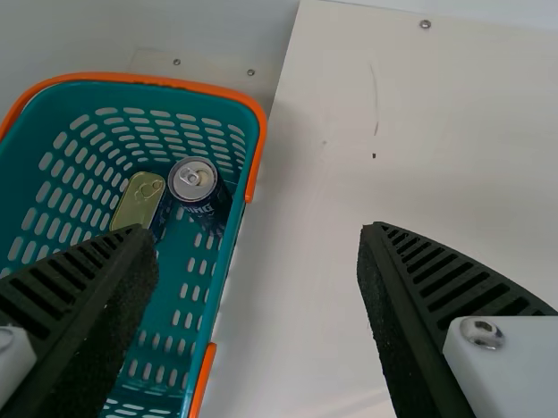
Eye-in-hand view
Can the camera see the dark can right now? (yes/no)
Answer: Yes
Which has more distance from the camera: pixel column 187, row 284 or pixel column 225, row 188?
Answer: The more distant is pixel column 187, row 284.
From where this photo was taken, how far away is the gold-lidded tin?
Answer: Approximately 19.0 inches.
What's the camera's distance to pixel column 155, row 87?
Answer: 15.4 inches or so.
